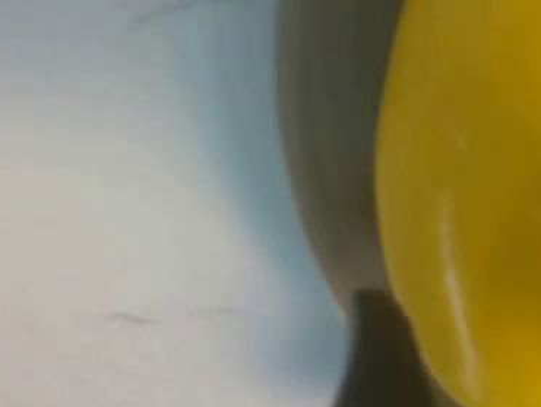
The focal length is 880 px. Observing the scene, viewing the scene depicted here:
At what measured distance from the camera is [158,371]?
210 millimetres

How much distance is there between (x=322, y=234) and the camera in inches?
7.47

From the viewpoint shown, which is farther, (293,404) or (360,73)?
(293,404)

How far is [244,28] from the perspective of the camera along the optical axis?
0.178 m

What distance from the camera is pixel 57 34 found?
0.605ft

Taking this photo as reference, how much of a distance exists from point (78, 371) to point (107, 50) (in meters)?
0.076

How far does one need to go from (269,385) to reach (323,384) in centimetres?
1.3

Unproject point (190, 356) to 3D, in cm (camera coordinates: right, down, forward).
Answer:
(-1.9, 3.6, 20.9)

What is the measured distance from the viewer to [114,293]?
0.202 meters

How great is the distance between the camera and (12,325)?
0.205 meters

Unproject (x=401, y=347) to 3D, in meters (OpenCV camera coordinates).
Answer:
(0.014, 0.016, 0.098)

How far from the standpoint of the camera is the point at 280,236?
194mm

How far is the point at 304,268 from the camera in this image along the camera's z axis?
19.6 cm

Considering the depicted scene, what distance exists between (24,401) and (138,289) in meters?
0.041

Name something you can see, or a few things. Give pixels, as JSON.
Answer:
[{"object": "banana", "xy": [509, 117]}]

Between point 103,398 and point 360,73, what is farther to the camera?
point 103,398

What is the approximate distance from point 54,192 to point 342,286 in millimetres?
67
